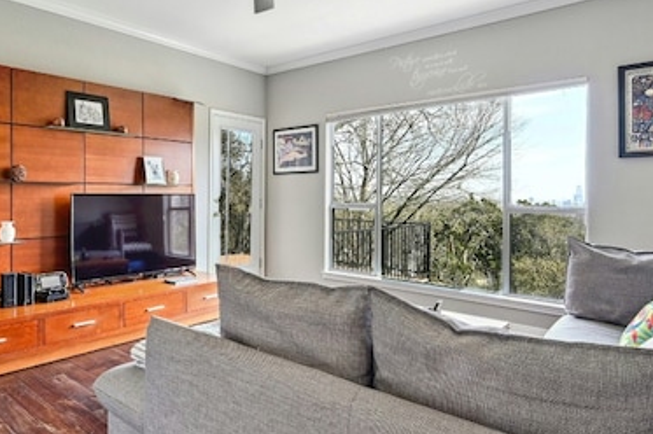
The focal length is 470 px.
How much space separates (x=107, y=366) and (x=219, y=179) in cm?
255

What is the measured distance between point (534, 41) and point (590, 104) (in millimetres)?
655

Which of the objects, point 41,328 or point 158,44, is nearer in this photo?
point 41,328

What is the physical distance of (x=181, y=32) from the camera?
4193 millimetres

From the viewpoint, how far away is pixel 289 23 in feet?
13.6

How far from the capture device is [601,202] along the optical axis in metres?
3.88

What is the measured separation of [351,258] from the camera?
202 inches

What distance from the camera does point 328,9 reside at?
12.7ft

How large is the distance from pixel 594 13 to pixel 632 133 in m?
0.93

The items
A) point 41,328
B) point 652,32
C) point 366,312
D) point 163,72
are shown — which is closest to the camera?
point 366,312

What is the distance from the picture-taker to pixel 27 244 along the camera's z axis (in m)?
3.21

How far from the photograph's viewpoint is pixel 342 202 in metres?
5.16

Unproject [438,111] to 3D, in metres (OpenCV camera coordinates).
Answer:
(0.97, -0.98, 4.59)

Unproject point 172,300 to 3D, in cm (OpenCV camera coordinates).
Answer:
(-129, 69, 377)

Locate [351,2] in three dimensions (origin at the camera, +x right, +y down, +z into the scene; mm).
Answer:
(162, -1700, 3764)

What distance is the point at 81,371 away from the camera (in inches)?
112

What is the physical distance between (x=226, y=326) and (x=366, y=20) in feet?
11.3

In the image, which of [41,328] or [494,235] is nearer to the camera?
[41,328]

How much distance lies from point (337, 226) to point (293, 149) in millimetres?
1009

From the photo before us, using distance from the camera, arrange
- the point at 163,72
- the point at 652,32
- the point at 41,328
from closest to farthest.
the point at 41,328 → the point at 652,32 → the point at 163,72

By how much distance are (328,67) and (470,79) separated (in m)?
1.50

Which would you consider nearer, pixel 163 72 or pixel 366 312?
pixel 366 312

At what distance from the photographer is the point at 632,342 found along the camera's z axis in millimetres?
2236
